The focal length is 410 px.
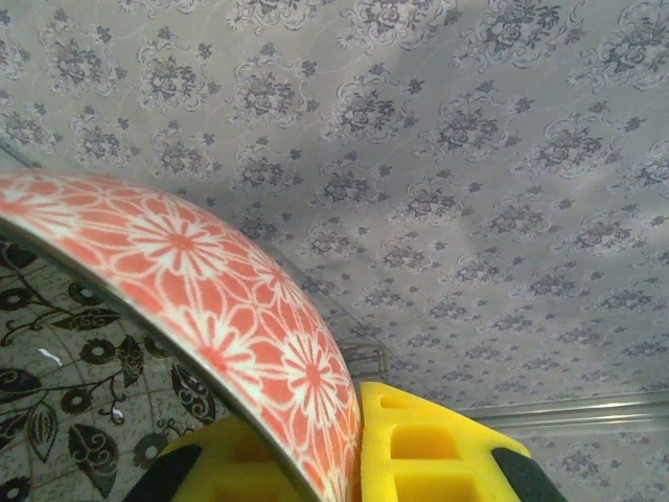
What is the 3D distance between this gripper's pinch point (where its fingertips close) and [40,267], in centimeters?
8.3

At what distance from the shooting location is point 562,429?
26.17 inches

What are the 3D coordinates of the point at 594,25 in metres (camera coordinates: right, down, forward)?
(0.172, -0.153, 0.274)

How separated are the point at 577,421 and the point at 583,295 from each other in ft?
0.984

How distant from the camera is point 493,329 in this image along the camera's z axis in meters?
0.554

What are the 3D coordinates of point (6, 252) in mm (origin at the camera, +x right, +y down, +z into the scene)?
(-79, 0, 96)

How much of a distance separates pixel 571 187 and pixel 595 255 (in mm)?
101

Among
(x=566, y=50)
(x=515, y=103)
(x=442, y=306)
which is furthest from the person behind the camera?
(x=442, y=306)

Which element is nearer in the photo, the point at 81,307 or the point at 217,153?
the point at 81,307

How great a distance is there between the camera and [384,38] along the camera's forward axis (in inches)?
11.93

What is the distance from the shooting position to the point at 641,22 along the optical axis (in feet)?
0.883

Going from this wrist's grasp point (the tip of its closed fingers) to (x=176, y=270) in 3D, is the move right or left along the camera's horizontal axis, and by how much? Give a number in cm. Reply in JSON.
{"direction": "left", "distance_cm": 2.4}

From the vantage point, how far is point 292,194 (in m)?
0.434

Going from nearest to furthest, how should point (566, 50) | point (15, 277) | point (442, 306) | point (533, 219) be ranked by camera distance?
1. point (15, 277)
2. point (566, 50)
3. point (533, 219)
4. point (442, 306)

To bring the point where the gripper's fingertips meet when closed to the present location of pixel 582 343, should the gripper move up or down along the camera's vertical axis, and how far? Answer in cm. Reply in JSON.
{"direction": "down", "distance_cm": 8.7}

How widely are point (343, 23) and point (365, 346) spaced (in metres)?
0.470

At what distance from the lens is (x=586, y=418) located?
0.642 m

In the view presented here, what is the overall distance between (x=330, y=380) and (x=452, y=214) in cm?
37.3

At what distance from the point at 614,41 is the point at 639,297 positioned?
306 millimetres

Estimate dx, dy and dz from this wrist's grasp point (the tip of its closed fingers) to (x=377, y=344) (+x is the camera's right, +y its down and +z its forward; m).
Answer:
(0.058, 0.108, 0.540)

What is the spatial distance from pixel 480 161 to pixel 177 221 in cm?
34.4

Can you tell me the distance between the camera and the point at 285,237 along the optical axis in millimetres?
486

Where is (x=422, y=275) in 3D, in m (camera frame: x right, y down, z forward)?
(0.100, 0.029, 0.495)

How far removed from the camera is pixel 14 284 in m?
0.102

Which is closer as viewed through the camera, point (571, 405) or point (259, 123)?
point (259, 123)

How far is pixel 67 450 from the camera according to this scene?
11.8cm

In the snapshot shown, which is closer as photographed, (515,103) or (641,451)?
(515,103)
